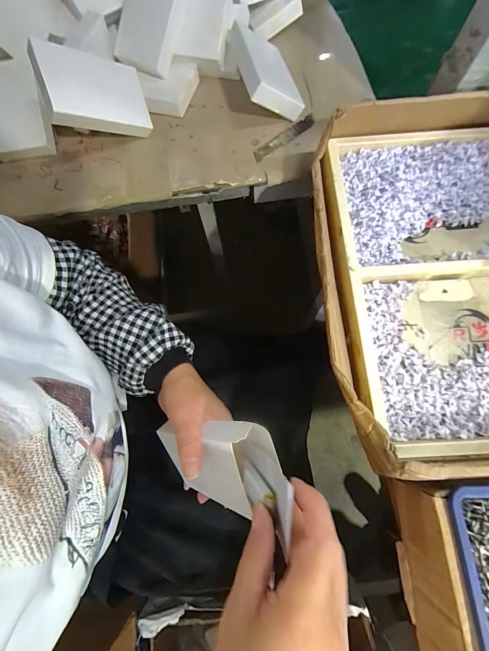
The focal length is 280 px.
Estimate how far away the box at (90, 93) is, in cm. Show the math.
Edge pixels: (29, 39), (149, 134)
Actual span ≈ 17.4 cm
Apparent span = √((149 - 29)² + (134 - 39)²) = 153 px
Depth = focal length × actual span / apparent span = 280 × 17.4 / 153 = 31.8 cm
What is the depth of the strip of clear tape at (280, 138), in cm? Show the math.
Edge pixels: (254, 158), (313, 118)
Actual span ≈ 9.0 cm
Apparent span = √((313 - 254)² + (158 - 118)²) = 71 px
Depth = focal length × actual span / apparent span = 280 × 9.0 / 71 = 35.5 cm
